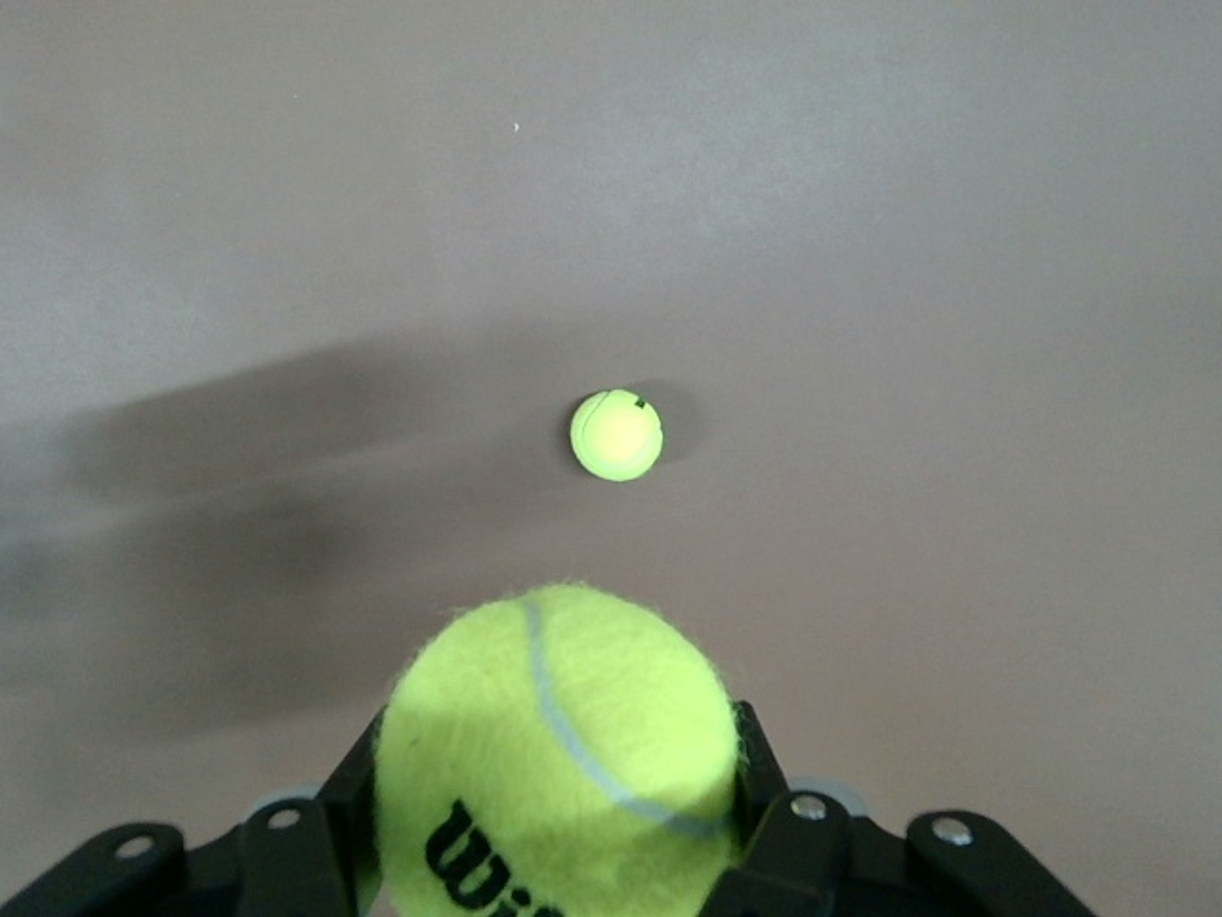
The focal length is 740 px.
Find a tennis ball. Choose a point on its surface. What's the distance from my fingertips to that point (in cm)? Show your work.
Where the fingertips would meet: pixel (566, 730), depth: about 16.4 cm
Tennis ball: pixel (558, 746), depth: about 10.8 cm
Ahead = object depth - fingertip depth = 10.8 - 16.4 = -5.6 cm
Right of the fingertips: about 0.2 cm
Down from the fingertips: about -1.8 cm
Straight-line distance = sqrt(ahead^2 + right^2 + down^2) = sqrt((-5.6)^2 + 0.2^2 + (-1.8)^2) = 5.9 cm
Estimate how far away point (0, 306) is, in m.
0.545
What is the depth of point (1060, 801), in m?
0.692
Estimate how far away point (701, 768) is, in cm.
11.4
